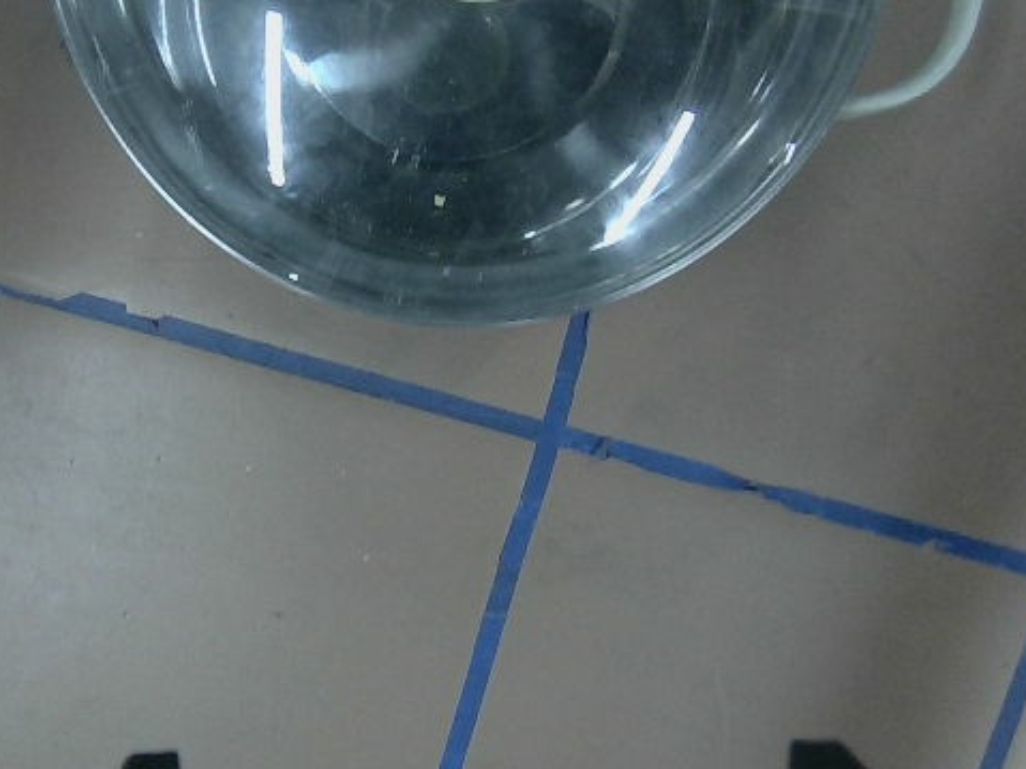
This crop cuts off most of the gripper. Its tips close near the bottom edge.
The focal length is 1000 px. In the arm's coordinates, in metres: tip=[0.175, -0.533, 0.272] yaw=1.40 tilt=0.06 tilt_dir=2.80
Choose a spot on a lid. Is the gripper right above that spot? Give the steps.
Lid: pixel (416, 146)
Spot straight below the gripper: (429, 509)
Gap right in the picture ≈ -0.003 m
Gap up in the picture ≈ 0.146 m
Picture right, in the arm's axes = (cos(yaw), sin(yaw)) = (cos(1.40), sin(1.40)) = (0.170, 0.985)
Picture up, in the arm's axes = (-sin(yaw), cos(yaw)) = (-0.985, 0.170)
Move = gap right * picture right + gap up * picture up = -0.003 * (0.170, 0.985) + 0.146 * (-0.985, 0.170) = (-0.144, 0.022) m
New position = tip + move = (0.175, -0.533) + (-0.144, 0.022) = (0.031, -0.511) m
Distance to move = sqrt((-0.144)^2 + 0.022^2) = 0.146 m
Lined up (within 0.02 m)? 0.146 >= 0.02, so no
